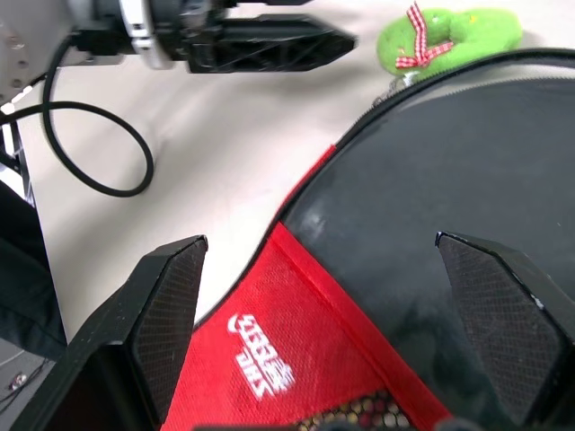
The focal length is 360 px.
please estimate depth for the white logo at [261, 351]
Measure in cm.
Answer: Around 14.7 cm
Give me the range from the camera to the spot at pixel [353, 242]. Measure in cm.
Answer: Around 17.3 cm
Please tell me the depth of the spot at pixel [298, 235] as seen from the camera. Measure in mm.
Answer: Around 186 mm
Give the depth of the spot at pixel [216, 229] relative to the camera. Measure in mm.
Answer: Around 230 mm
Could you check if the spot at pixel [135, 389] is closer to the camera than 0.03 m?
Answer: Nope
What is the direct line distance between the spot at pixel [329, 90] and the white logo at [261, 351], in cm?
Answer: Around 18.0 cm
